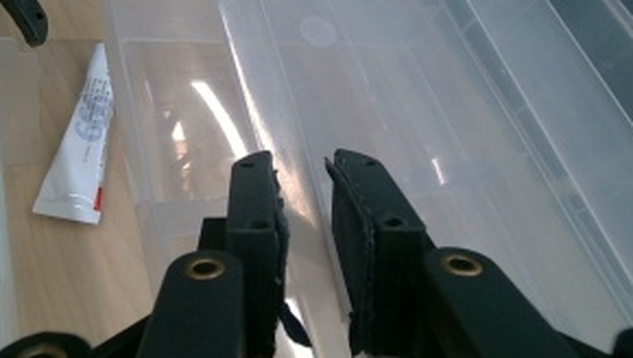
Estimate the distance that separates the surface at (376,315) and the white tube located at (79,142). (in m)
Around 0.235 m

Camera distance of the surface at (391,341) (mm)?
Around 79 mm

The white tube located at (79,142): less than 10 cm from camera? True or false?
False

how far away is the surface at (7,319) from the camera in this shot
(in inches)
Around 5.6 in

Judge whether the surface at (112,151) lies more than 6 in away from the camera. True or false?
True

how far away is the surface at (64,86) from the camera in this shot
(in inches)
Around 11.2 in

